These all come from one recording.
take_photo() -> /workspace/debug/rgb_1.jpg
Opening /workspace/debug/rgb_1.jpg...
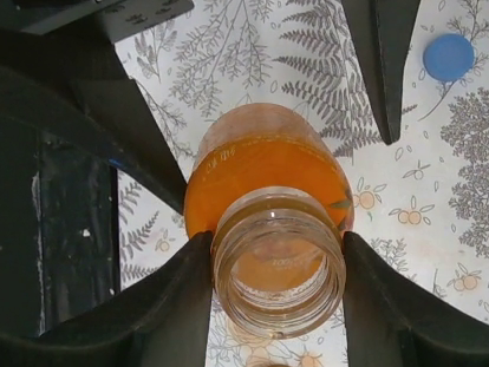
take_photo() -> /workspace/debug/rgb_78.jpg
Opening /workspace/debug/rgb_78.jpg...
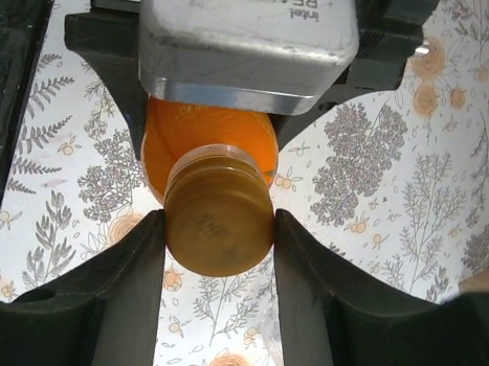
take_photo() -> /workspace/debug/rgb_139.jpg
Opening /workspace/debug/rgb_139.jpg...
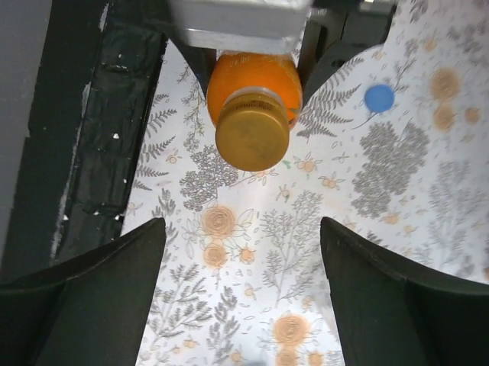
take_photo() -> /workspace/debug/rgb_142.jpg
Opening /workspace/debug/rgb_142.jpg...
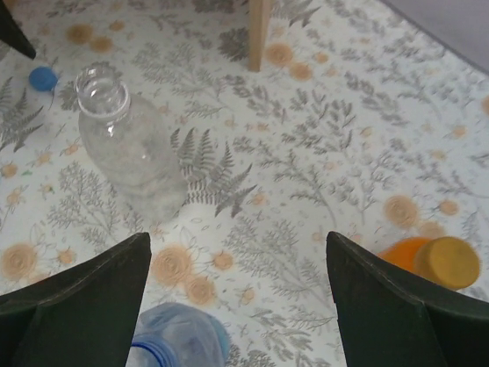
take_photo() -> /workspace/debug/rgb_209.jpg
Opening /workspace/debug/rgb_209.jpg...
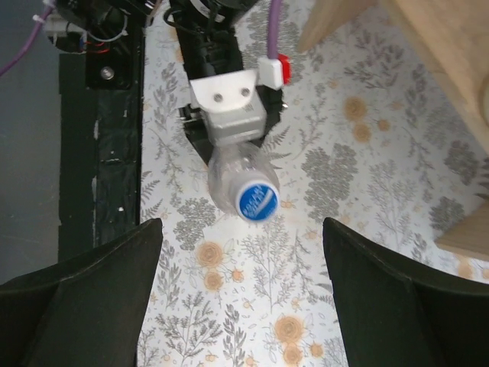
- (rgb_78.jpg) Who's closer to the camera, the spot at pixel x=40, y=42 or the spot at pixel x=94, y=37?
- The spot at pixel x=94, y=37.
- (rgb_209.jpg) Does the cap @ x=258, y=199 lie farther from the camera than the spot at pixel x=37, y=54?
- No.
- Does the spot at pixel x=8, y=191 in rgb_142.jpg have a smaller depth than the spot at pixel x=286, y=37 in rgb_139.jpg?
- No.
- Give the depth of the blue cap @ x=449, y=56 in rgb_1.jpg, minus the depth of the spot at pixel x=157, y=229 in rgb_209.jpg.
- 176 mm.
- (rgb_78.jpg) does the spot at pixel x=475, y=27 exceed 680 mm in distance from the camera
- No.
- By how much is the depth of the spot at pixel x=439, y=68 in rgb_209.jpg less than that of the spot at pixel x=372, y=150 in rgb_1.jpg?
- 67 mm.
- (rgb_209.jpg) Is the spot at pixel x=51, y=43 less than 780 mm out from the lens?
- Yes.
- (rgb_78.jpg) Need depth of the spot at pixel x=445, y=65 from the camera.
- 412 mm.
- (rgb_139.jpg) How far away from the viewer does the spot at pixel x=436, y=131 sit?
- 374 mm.
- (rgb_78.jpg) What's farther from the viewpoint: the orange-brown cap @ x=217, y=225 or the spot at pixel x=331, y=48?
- The orange-brown cap @ x=217, y=225.
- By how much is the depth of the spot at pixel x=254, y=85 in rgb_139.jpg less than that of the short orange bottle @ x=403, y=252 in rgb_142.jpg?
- 128 mm.
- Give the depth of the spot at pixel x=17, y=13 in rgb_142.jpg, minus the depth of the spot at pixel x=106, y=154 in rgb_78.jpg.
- 181 mm.
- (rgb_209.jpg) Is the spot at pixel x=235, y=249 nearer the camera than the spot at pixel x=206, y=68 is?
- No.
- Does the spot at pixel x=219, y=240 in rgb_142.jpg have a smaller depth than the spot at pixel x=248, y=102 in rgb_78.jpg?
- No.
